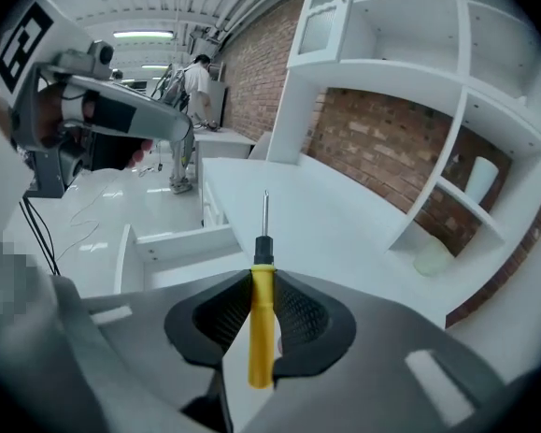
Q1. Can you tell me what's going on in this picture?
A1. A gripper holds a yellow-handled screwdriver in front of a white desk with shelves and an open drawer, while a person stands in the background of a bright room with a brick wall.

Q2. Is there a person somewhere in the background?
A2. Yes, someone is standing in the background on the left.

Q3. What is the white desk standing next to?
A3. The white desk is next to a brick wall.

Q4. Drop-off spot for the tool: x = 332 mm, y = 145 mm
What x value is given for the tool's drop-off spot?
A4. The x value given is 332 mm.

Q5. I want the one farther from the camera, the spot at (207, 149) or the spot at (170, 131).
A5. the spot at (207, 149)

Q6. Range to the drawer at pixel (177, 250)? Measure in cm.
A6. approx. 32.5 cm

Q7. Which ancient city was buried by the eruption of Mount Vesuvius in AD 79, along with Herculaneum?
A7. Pompeii was buried by that eruption.

